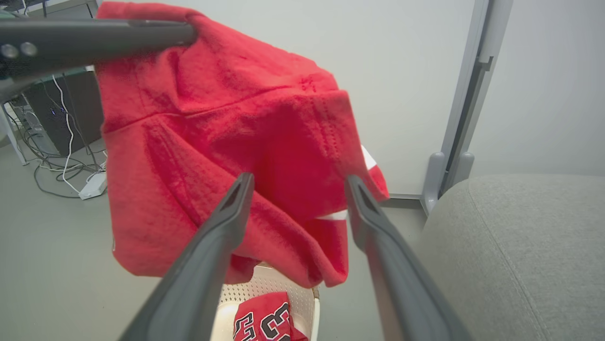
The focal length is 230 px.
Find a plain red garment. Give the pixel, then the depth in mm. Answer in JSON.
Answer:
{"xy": [227, 132], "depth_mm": 116}

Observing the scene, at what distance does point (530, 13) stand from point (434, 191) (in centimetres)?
50.1

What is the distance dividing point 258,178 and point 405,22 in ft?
1.918

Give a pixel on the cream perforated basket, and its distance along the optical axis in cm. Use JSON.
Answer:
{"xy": [265, 283], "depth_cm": 52.6}

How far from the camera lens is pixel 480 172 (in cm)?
68.9

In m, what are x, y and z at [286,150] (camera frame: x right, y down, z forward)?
(-0.007, -0.009, 0.121)

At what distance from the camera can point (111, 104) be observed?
0.107m

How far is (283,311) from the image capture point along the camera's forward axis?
0.485 meters

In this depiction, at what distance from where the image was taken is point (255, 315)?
485 millimetres

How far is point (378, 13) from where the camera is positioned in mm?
522

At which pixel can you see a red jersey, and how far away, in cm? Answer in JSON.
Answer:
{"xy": [265, 320], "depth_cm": 47.2}

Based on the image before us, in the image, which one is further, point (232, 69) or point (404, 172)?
point (404, 172)

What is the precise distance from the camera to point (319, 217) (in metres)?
0.140

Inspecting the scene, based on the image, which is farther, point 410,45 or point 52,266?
point 52,266

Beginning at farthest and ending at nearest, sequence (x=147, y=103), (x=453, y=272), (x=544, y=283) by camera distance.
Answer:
(x=453, y=272) → (x=544, y=283) → (x=147, y=103)

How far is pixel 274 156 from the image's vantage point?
0.406 ft

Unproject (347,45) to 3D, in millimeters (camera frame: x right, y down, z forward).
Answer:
(117, -307, 570)

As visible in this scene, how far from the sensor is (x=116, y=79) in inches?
4.14

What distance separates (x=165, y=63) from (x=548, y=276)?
0.389 metres

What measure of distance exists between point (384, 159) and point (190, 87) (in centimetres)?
68.5

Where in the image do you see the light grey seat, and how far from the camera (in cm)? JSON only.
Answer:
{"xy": [519, 246], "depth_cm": 27.0}
